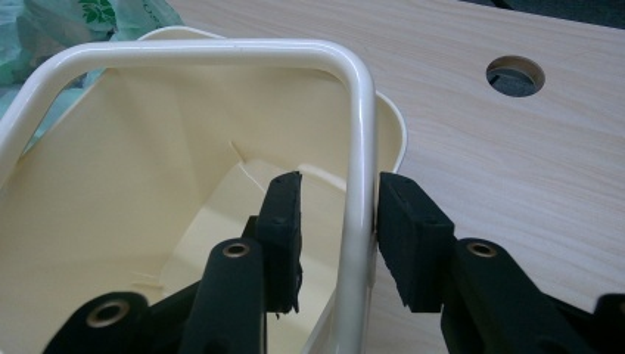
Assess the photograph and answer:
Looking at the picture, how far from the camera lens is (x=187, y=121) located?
231mm

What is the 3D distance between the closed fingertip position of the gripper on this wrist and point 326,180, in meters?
0.162

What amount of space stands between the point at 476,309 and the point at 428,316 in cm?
19.0

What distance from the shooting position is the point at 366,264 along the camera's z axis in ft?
0.292

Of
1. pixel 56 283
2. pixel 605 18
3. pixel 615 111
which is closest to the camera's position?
pixel 56 283

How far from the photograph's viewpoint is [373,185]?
0.097m

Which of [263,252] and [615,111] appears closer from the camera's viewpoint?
[263,252]

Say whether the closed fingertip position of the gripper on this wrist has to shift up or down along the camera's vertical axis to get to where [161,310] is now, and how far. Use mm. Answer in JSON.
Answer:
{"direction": "down", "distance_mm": 19}

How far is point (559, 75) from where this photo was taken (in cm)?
29.0

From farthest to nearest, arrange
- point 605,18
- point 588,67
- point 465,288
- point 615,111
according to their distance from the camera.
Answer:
point 605,18 > point 588,67 > point 615,111 > point 465,288

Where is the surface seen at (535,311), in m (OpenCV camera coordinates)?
(0.038, 0.023, 0.054)

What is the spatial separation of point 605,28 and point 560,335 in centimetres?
38.8

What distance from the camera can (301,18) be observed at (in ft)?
1.207

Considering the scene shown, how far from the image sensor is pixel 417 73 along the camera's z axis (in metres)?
0.313

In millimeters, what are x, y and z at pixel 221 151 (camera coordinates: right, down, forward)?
(-76, -23, 272)

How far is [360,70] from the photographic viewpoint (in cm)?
11.4

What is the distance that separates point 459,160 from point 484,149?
0.93 inches

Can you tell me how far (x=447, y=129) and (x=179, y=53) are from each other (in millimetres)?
229

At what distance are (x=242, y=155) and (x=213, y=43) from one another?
0.513 ft

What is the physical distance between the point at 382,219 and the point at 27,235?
185mm

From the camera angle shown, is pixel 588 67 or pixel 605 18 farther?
pixel 605 18

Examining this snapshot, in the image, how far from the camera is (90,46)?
15.5cm

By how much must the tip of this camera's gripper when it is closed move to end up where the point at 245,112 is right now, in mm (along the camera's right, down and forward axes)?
(-57, -55, 120)

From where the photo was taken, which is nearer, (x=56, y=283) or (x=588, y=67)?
(x=56, y=283)

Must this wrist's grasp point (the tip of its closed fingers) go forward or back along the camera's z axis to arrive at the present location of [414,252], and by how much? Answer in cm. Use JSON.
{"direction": "back", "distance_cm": 3.8}

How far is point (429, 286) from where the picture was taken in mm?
76

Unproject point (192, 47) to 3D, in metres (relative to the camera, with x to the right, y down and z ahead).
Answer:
(-0.052, -0.057, 0.140)
